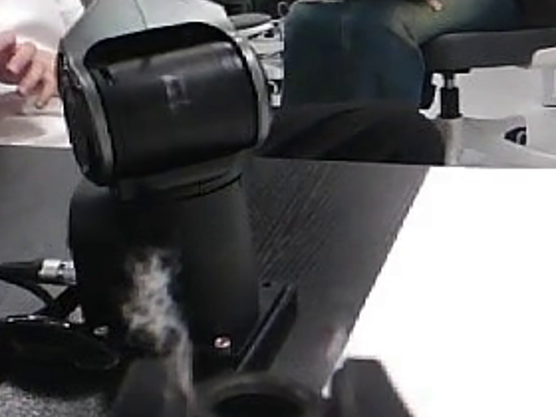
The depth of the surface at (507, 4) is 8 feet.
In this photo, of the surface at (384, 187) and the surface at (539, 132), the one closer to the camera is the surface at (384, 187).
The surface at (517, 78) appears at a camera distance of 11 feet.
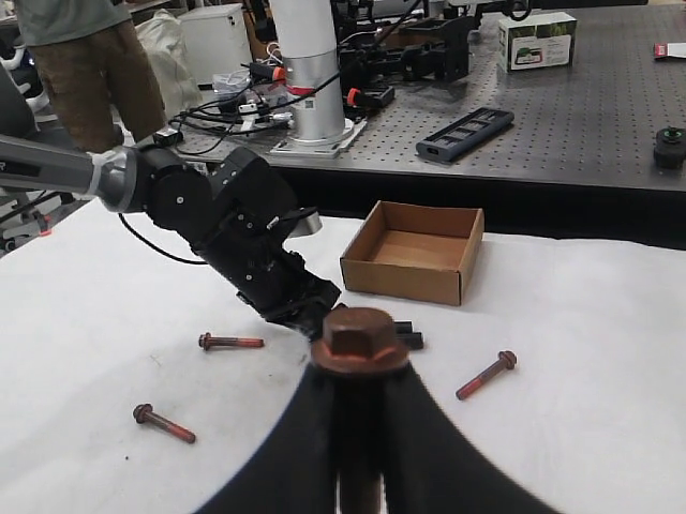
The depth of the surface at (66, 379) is 2 feet.
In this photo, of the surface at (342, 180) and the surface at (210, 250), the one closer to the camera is the surface at (210, 250).
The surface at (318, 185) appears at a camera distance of 3 feet.
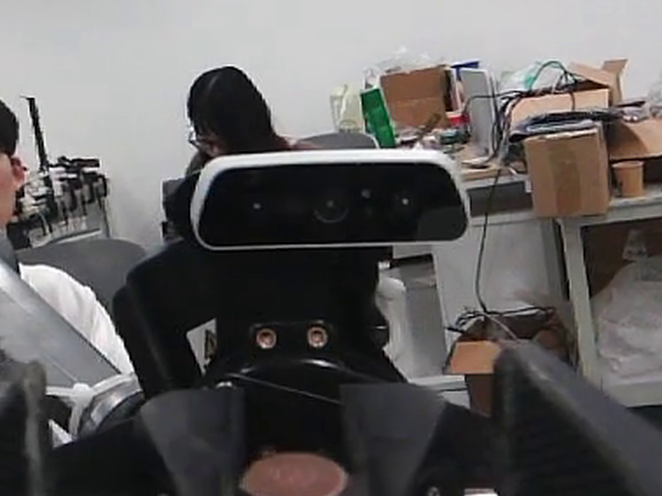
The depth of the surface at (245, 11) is 11 feet.
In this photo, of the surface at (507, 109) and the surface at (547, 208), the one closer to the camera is the surface at (547, 208).
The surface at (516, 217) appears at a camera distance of 10 feet.
